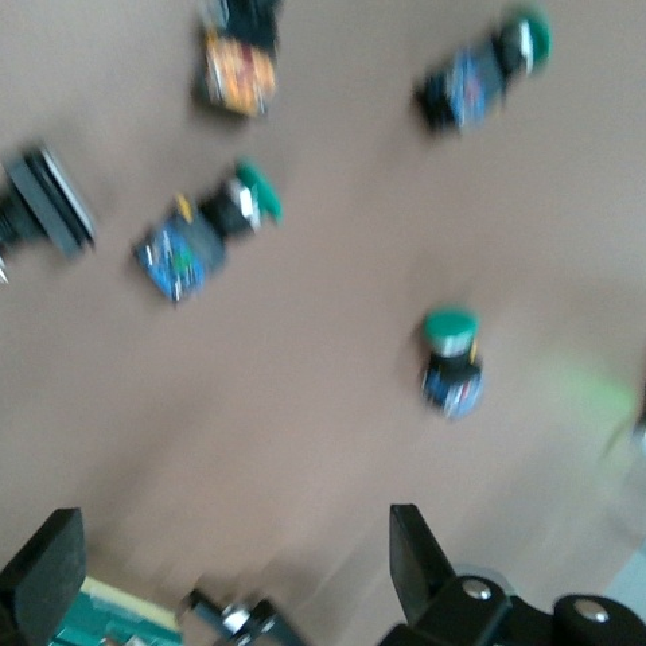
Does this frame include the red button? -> Nope.
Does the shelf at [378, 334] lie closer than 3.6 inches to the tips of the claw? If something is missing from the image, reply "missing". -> missing
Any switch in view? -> Yep.
